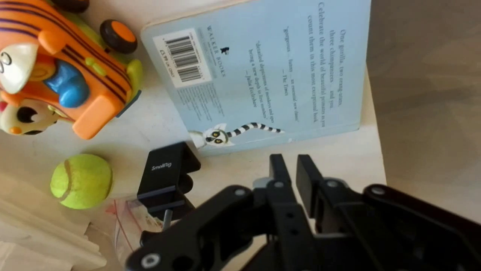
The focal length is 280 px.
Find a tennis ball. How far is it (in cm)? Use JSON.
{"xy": [81, 181], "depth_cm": 30.9}
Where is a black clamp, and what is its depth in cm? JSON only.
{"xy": [165, 169], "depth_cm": 30.9}
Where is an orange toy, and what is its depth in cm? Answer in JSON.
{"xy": [71, 72], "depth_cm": 19.6}
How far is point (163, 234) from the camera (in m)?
0.10
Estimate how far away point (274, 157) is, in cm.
16.2
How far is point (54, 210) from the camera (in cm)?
40.8
